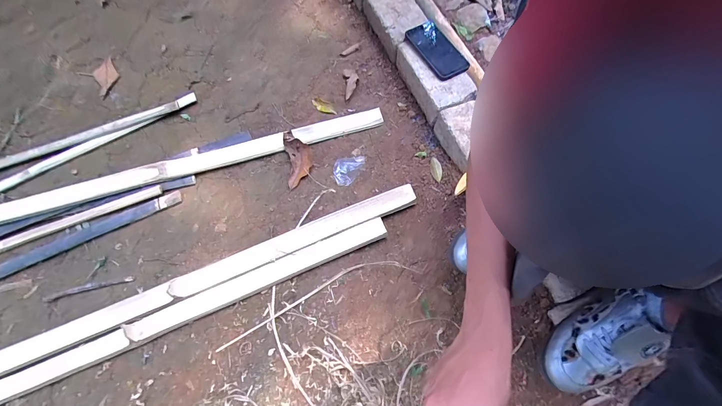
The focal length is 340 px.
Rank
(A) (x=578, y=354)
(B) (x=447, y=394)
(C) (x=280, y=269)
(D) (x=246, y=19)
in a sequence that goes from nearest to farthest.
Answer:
(B) (x=447, y=394) < (A) (x=578, y=354) < (C) (x=280, y=269) < (D) (x=246, y=19)

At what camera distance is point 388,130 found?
2.583ft

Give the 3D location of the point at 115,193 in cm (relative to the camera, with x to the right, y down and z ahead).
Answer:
(-51.8, -2.0, 70.8)

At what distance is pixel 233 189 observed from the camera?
0.731 meters

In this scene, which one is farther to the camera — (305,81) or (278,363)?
(305,81)

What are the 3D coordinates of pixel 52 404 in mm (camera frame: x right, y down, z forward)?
(-523, 342, 569)

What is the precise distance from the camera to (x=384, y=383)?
0.553 m

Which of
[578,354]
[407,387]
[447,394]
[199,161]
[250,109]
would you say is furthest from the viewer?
[250,109]

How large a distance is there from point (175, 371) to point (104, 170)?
470mm

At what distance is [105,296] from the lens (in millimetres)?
635

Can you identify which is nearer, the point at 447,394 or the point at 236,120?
the point at 447,394

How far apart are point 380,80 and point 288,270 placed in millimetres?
517

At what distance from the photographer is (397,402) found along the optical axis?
0.537m

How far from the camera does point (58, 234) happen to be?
0.683 m

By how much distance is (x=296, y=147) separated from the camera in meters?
0.745

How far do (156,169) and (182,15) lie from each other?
1.684ft

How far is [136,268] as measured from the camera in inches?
25.97

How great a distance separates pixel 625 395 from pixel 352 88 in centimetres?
78.9

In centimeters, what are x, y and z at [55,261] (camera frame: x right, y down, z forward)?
(-60.6, 11.6, 66.4)

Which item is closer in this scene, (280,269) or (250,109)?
(280,269)

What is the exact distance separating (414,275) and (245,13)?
843mm

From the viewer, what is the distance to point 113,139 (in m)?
0.782

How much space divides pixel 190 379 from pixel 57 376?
22.1cm
